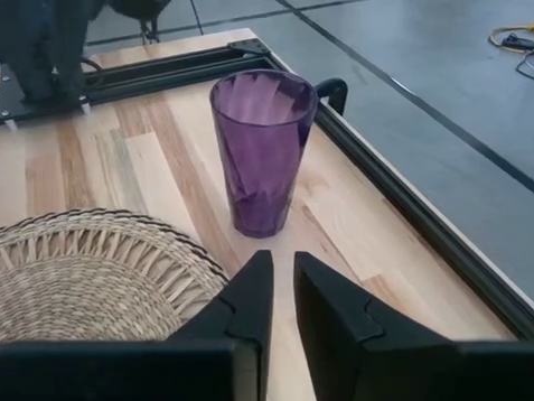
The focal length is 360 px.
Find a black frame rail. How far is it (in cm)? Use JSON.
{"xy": [132, 80], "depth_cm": 59.4}
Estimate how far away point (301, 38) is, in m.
2.742
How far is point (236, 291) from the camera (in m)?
0.077
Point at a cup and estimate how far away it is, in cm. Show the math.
Location: (264, 100)
Edge pixels: (259, 70), (285, 219)
Size in pixels = sqrt((285 - 259)^2 + (219 - 70)^2) = 151 px
True size: about 14.7 cm
Depth = focal length * true size / size in pixels = 360 * 14.7 / 151 = 35.0 cm
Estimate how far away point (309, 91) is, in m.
0.303
